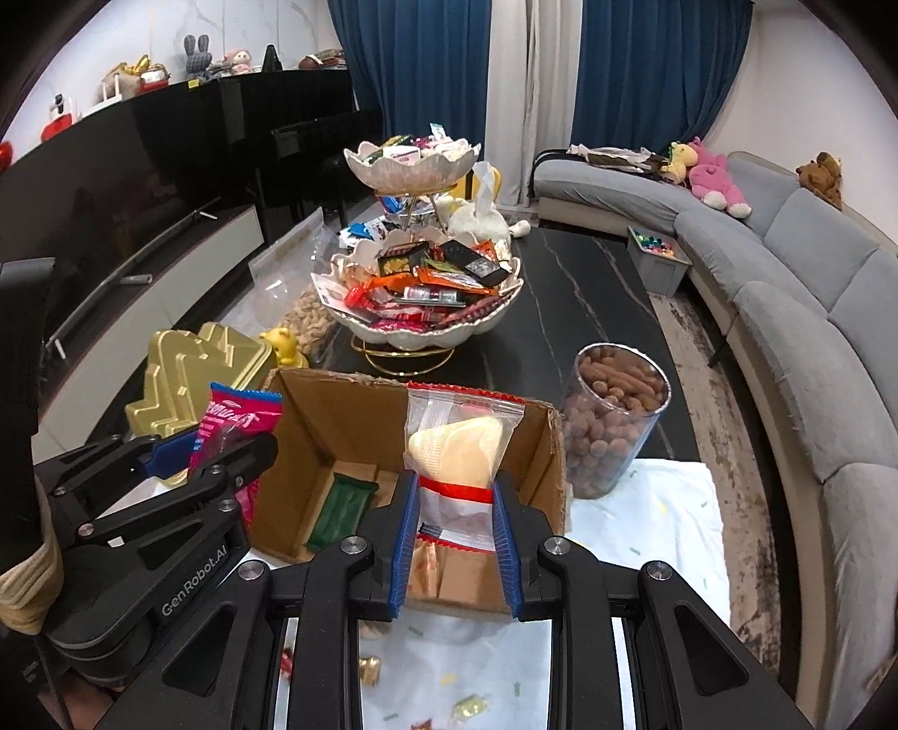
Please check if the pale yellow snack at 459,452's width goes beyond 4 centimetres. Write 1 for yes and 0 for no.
0
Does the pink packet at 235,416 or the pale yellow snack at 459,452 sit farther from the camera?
the pink packet
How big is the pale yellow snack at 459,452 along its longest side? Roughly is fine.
about 0.03 metres
